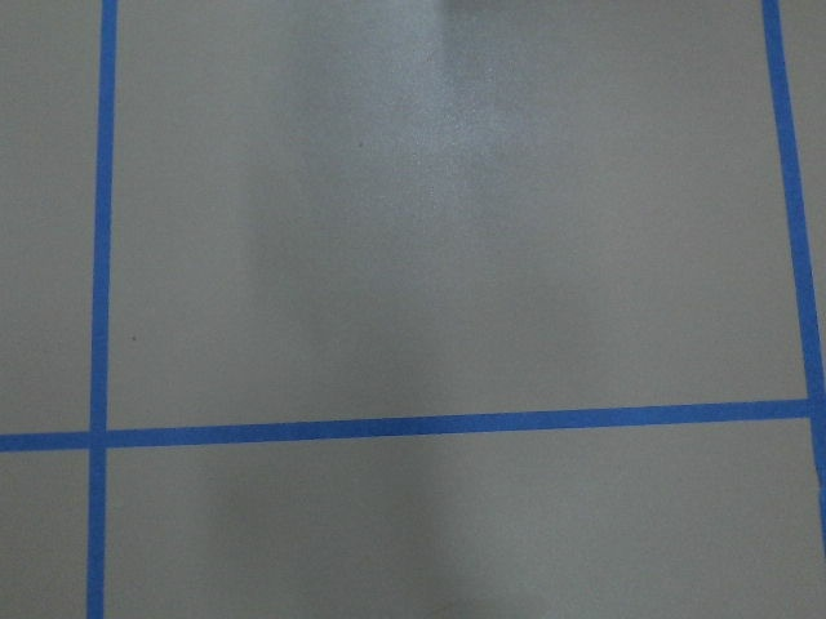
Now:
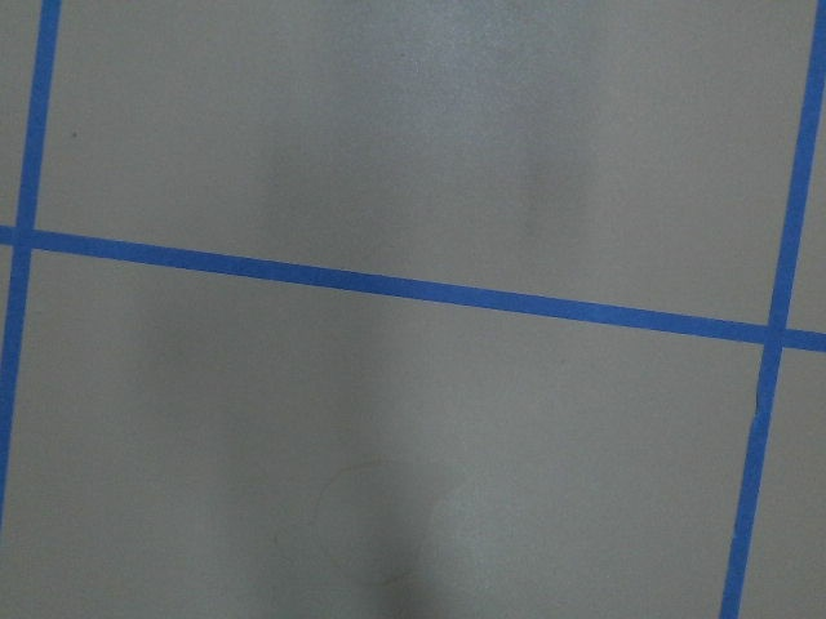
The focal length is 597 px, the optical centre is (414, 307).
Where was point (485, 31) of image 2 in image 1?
[482, 182]
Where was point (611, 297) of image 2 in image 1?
[650, 398]
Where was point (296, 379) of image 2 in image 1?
[365, 531]
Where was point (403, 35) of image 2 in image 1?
[409, 199]
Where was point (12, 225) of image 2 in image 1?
[86, 430]
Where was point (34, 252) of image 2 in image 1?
[108, 451]
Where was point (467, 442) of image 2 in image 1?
[542, 567]
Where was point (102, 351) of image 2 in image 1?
[180, 535]
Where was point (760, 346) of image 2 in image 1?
[807, 419]
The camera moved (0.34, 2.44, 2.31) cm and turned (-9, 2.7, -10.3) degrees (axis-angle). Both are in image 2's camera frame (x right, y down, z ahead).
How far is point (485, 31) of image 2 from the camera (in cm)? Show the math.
Match in image 1: (482, 182)
Lens distortion: small
With the camera's turn undone = (482, 182) rotated by (9, -2.7, 10.3) degrees = (487, 94)
Shift in y = 94 − 31 = 63 px
Pixels from centre = 94 − 307 = -213 px
Depth = (focal length × move down − pixels from centre × move ahead) / shift = (597 × 2.44 − (-213) × 2.31) / 63 = (1456.68 − (-492.03)) / 63 = 1948.71 / 63 = 30.9 cm
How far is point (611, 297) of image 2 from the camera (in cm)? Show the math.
Match in image 1: (650, 398)
Lens distortion: small
With the camera's turn undone = (650, 398) rotated by (9, -2.7, 10.3) degrees = (604, 340)
Shift in y = 340 − 297 = 43 px
Pixels from centre = 340 − 307 = 33 px
Depth = (focal length × move down − pixels from centre × move ahead) / shift = (597 × 2.44 − 33 × 2.31) / 43 = (1456.68 − 76.23) / 43 = 1380.45 / 43 = 32.1 cm
